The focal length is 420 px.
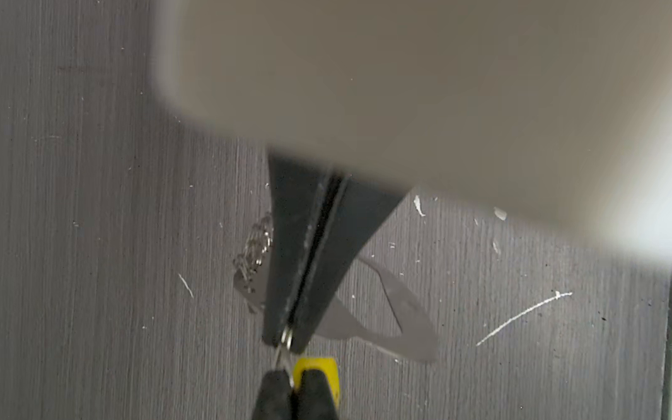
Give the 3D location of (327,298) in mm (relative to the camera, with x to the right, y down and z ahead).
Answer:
(-3, 20, 109)

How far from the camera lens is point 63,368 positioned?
0.402 meters

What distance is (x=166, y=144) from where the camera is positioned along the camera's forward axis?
1.210 ft

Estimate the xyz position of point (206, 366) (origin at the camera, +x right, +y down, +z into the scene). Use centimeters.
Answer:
(-11.8, 12.8, 38.6)

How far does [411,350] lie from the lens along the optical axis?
1.198 feet

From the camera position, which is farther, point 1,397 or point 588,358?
point 1,397

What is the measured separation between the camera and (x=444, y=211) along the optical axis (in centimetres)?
34.9

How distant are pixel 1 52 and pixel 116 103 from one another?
14.2cm

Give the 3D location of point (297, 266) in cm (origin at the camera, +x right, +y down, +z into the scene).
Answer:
(-0.9, 1.2, 10.1)

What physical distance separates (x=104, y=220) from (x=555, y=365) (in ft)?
1.299

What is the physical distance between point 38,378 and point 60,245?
125mm

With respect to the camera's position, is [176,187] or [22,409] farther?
[22,409]

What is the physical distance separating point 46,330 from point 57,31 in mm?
274

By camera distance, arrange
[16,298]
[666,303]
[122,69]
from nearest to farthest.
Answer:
[666,303], [122,69], [16,298]

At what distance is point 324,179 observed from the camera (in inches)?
3.61

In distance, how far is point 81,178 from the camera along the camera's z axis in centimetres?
38.1

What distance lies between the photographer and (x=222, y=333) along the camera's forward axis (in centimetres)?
38.1

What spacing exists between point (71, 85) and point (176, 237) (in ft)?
0.571

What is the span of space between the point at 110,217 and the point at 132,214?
23 mm

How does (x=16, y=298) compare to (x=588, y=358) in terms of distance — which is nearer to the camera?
(x=588, y=358)

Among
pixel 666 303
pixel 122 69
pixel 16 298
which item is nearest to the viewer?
pixel 666 303

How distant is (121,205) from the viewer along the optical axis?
37.9 centimetres

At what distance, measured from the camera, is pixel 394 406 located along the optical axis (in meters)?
0.372
